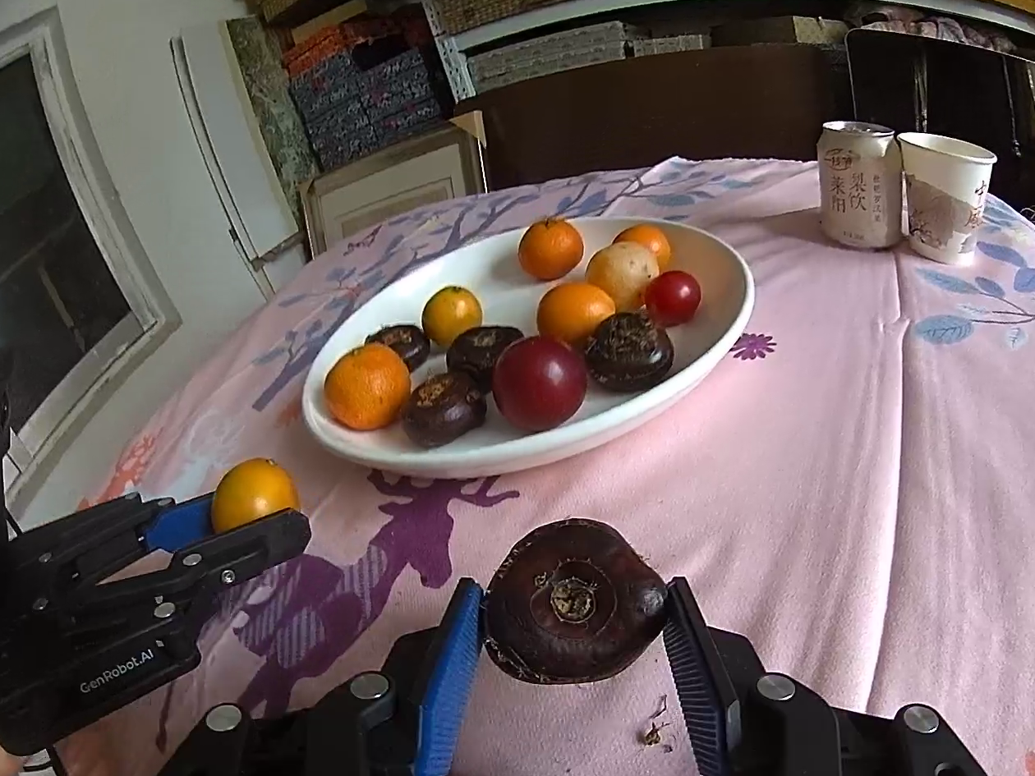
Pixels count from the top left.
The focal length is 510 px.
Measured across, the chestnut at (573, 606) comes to 4 centimeters.
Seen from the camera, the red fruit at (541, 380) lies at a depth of 20 centimeters.
